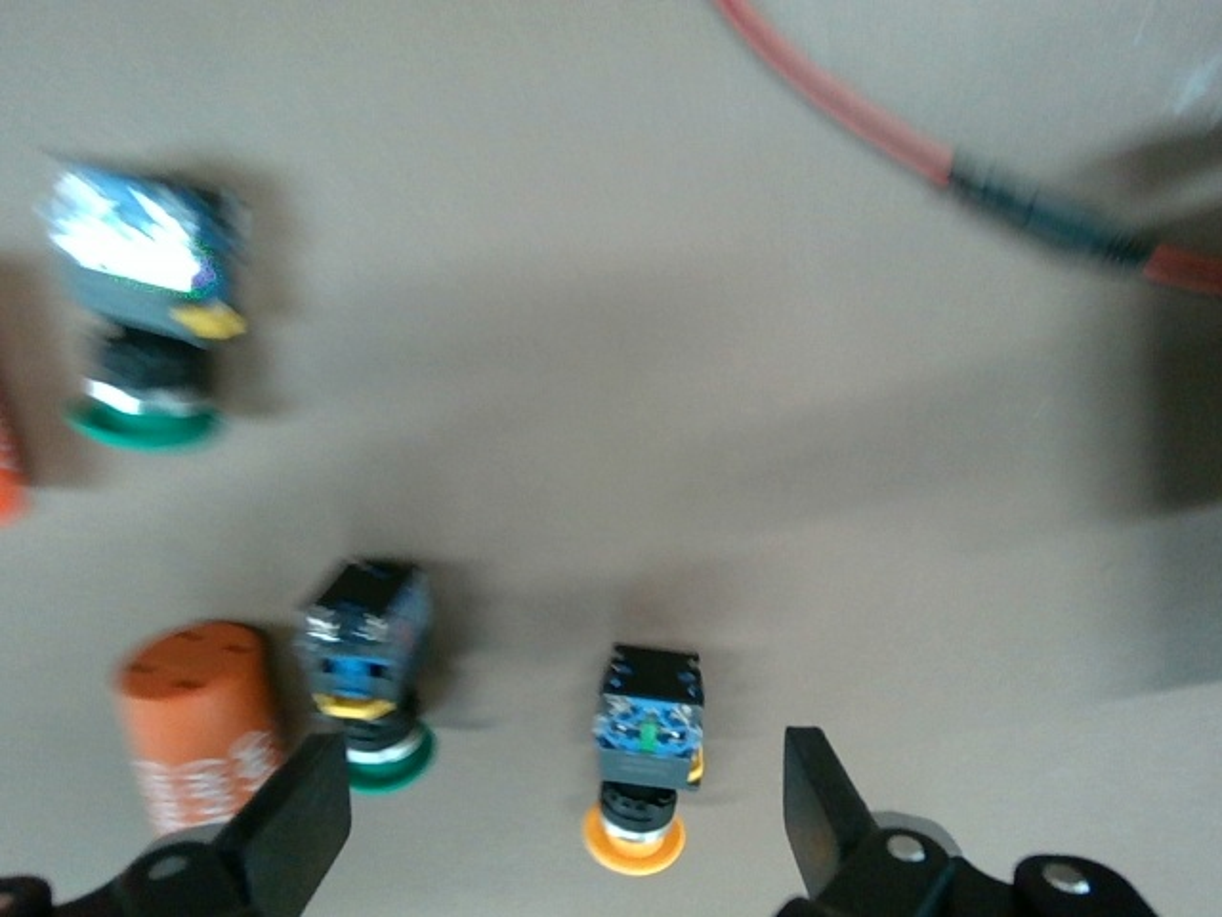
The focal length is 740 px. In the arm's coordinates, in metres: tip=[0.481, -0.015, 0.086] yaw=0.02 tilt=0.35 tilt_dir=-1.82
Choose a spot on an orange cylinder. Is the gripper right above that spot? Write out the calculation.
Orange cylinder: pixel (197, 711)
Spot straight below the gripper: (612, 530)
Offset right in the image ≈ -0.140 m
Offset up in the image ≈ -0.052 m
Image right, in the arm's axes = (cos(yaw), sin(yaw)) = (cos(0.02), sin(0.02)) = (1.000, 0.020)
Image up, in the arm's axes = (-sin(yaw), cos(yaw)) = (-0.020, 1.000)
Move = offset right × image right + offset up × image up = -0.140 × (1.000, 0.020) + (-0.052) × (-0.020, 1.000) = (-0.139, -0.055) m
New position = tip + move = (0.481, -0.015) + (-0.139, -0.055) = (0.342, -0.070) m
Length of the move = √((-0.139)² + (-0.055)²) = 0.149 m
Lined up (within 0.02 m)? 0.149 ≥ 0.02, so no
